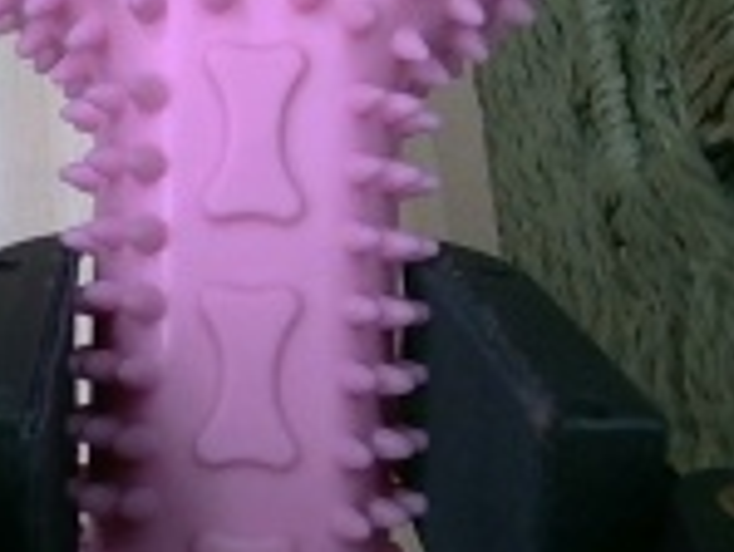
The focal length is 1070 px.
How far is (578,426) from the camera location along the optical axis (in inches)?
2.82

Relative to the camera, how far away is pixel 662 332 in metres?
0.261

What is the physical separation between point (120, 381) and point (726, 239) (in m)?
0.214

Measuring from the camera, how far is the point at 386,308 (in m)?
0.080

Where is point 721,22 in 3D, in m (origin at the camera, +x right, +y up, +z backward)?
(0.081, 0.060, -0.275)

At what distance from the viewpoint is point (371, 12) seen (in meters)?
0.078

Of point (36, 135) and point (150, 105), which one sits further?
point (36, 135)

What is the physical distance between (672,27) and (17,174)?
6.36 inches

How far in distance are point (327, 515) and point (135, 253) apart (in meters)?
0.023

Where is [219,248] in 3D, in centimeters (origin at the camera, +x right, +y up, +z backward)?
(-1.1, 0.2, -7.5)

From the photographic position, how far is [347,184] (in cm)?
7.8

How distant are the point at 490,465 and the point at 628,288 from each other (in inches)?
7.45

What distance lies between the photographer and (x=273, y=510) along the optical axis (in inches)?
2.97

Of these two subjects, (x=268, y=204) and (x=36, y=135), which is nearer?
(x=268, y=204)

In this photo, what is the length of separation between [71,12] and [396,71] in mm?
24

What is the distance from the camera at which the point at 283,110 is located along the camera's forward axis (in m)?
0.076

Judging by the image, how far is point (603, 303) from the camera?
10.24 inches

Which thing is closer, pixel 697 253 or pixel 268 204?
pixel 268 204

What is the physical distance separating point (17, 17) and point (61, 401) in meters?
0.030

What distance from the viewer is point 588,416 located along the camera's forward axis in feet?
0.241

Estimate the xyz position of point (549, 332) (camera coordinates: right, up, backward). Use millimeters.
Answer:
(13, -4, -83)
